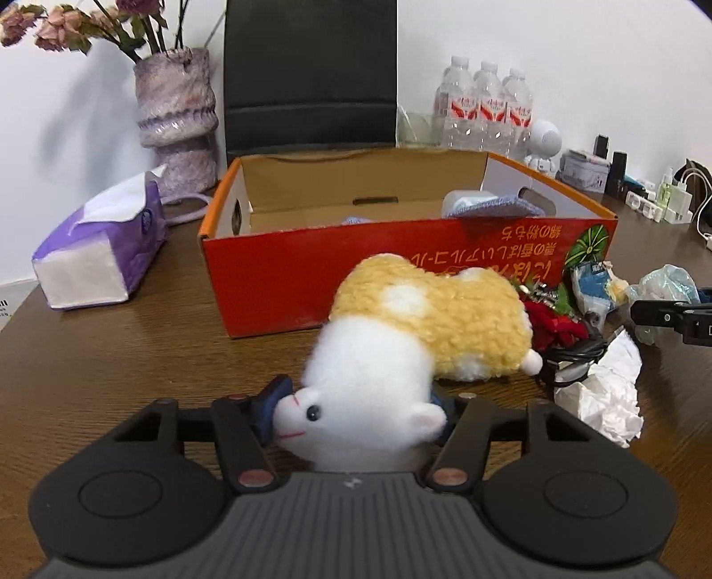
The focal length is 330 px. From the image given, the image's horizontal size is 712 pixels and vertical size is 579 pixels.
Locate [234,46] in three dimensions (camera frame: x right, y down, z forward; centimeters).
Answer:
(-17.0, -35.8, 34.8)

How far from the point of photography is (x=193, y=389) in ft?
0.561

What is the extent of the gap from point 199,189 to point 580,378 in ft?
1.768

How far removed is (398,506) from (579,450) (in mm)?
45

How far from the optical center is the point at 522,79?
48.1 cm

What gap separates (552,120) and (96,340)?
856 mm

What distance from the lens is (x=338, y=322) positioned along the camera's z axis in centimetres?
13.8

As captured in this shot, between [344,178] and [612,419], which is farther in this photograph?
[344,178]

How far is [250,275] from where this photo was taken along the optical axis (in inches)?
6.94

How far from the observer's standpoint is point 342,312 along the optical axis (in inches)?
5.63

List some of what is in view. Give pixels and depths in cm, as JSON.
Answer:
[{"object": "wooden bench", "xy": [111, 356], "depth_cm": 18.6}, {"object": "red cardboard box", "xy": [311, 276], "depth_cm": 18.7}]

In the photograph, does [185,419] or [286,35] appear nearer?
[185,419]

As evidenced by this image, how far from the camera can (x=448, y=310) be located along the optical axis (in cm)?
14.0

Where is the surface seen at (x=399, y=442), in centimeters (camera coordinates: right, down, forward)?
(1.5, 4.8, 10.5)

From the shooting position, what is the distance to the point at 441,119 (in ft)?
1.704

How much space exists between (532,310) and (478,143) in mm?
499

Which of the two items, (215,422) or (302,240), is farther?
(302,240)

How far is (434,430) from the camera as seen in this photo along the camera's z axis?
0.103 meters
